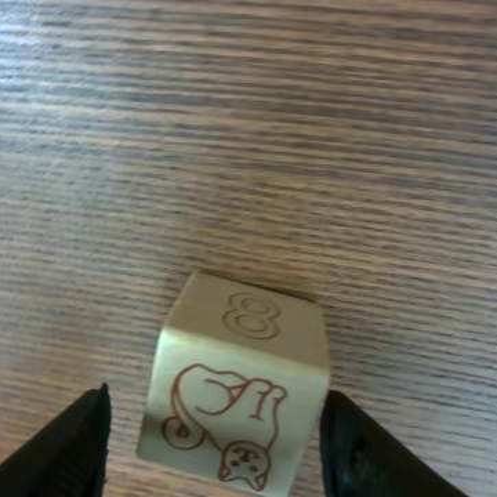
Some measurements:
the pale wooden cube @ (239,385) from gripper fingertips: 0.021 m
